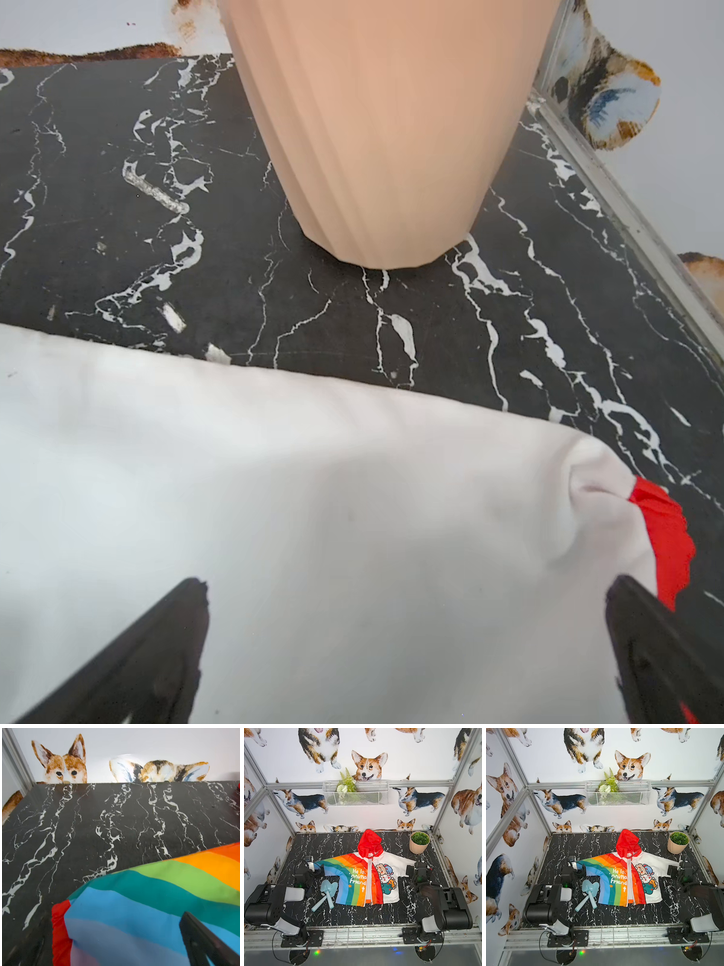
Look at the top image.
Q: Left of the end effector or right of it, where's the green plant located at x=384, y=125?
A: left
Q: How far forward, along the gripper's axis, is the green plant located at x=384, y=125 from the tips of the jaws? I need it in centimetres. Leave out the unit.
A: 9.9
